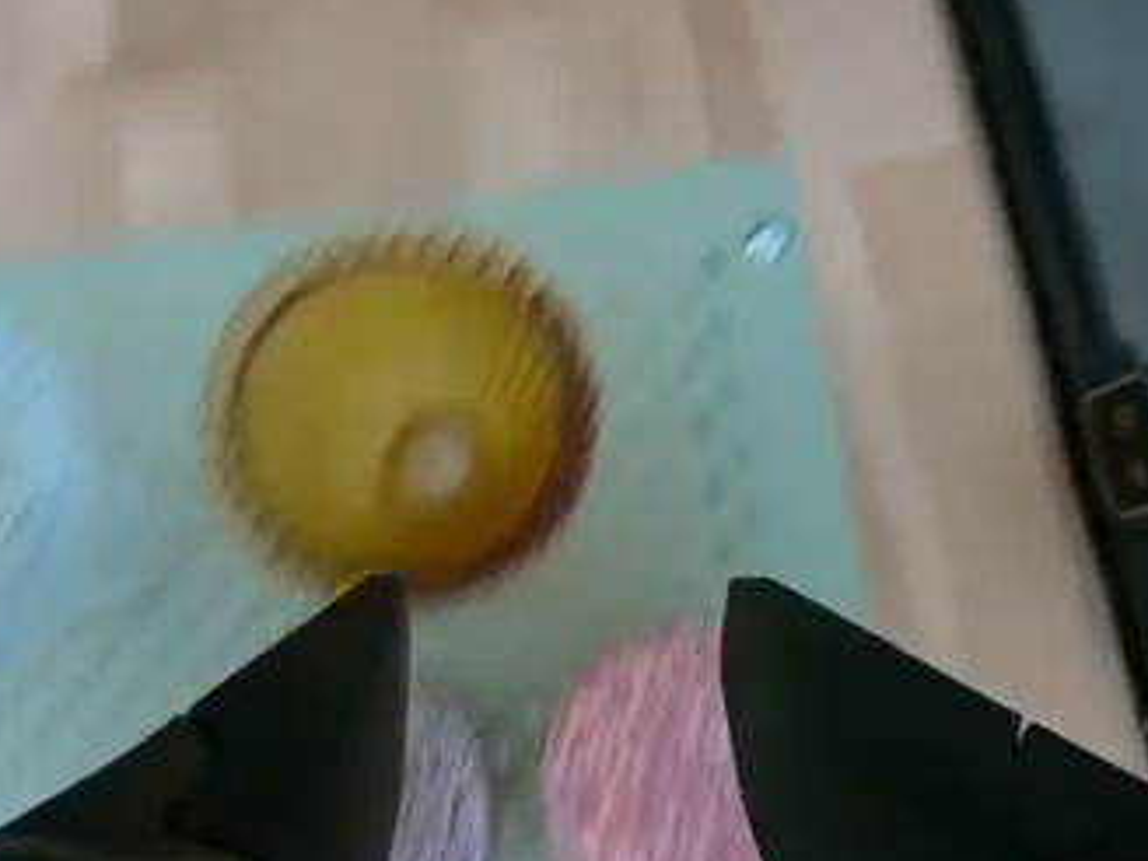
From this photo, how wide is the amber cup seen at (x=400, y=418)?
(1) 0.031 m (2) 0.046 m (3) 0.068 m
(3) 0.068 m

Would you say the mauve cup seen at (x=442, y=817) or the amber cup seen at (x=400, y=418) is farther from the camera?
(1) the mauve cup (2) the amber cup
(1) the mauve cup

Estimate how far from the lens the pink cup seen at (x=677, y=789) is.
(1) 0.026 m (2) 0.109 m (3) 0.053 m (4) 0.223 m
(4) 0.223 m

